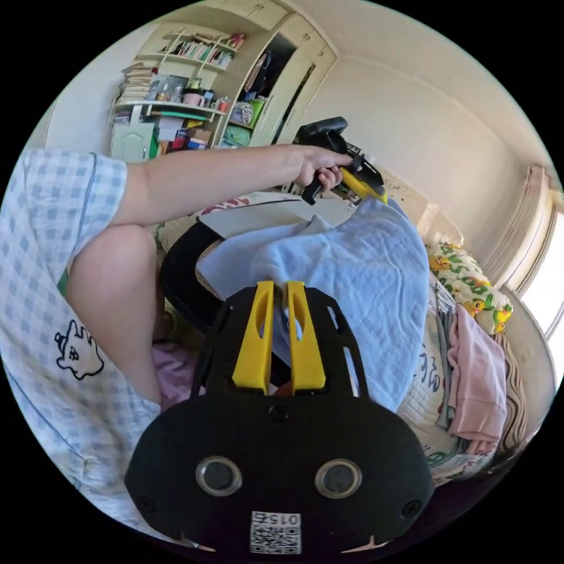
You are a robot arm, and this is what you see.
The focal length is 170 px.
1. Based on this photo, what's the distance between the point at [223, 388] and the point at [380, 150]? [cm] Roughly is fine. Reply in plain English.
The distance is about 298 cm.
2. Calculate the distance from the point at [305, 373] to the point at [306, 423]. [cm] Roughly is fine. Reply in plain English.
Close to 2 cm.
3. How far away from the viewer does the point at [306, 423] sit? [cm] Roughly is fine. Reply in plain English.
The depth is 4 cm.
